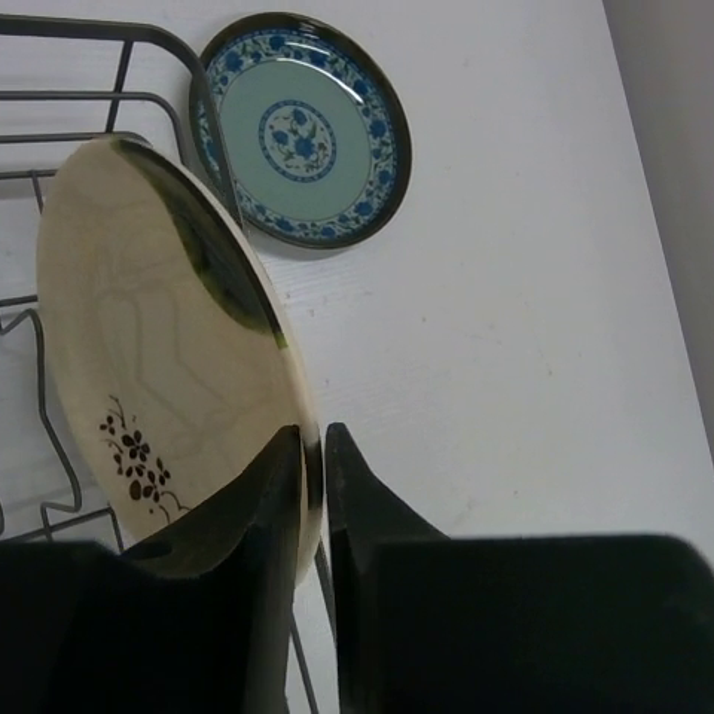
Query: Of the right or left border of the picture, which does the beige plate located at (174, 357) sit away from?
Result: right
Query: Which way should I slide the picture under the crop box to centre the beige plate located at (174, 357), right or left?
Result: right
